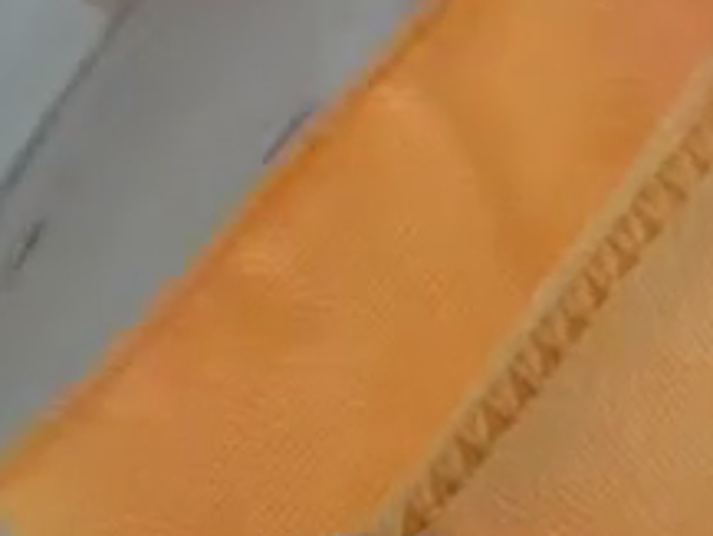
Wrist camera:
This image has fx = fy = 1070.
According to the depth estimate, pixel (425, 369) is 7.8 inches from the camera.
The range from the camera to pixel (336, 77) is 8.6 inches.
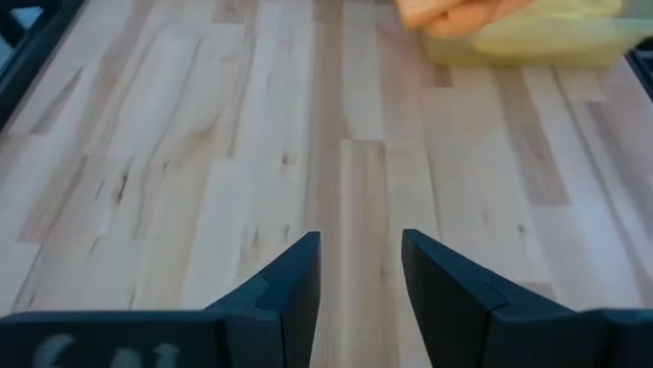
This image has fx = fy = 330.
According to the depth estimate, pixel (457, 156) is 13.3 inches from the camera.
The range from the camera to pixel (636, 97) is 15.1 inches.
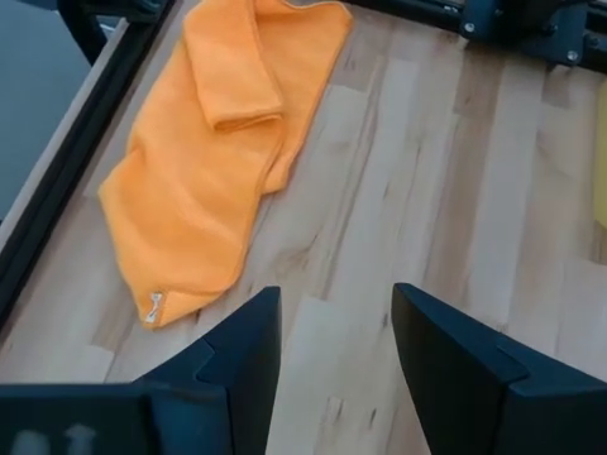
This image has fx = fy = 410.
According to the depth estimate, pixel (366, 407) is 12.8 inches from the camera.
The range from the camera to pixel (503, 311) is 14.0 inches.
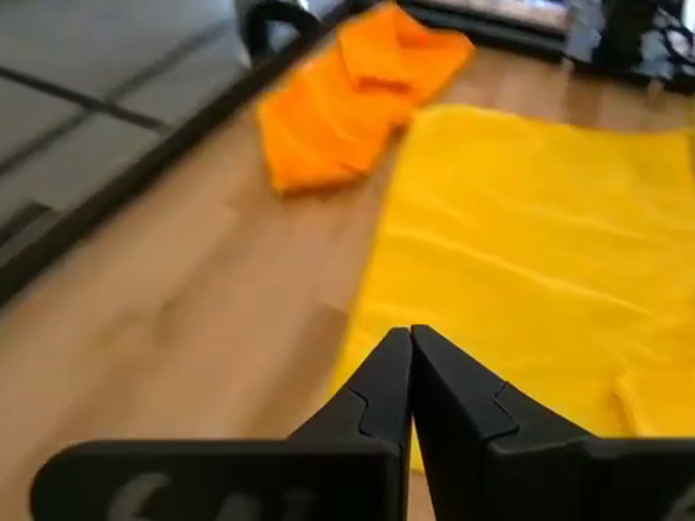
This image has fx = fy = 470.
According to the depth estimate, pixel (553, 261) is 14.7 inches from the camera.
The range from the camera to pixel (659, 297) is 13.9 inches.
